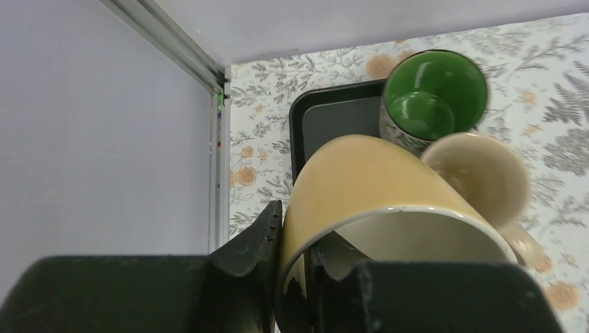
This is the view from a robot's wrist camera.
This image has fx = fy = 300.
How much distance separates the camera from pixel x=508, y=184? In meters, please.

0.268 meters

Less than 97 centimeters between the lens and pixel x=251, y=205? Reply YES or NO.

YES

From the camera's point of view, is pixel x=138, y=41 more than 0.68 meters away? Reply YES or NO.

NO

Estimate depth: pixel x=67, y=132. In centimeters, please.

26.5 centimeters

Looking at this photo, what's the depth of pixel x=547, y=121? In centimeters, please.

37.6 centimeters

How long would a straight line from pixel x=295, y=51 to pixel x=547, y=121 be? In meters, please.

0.357 meters

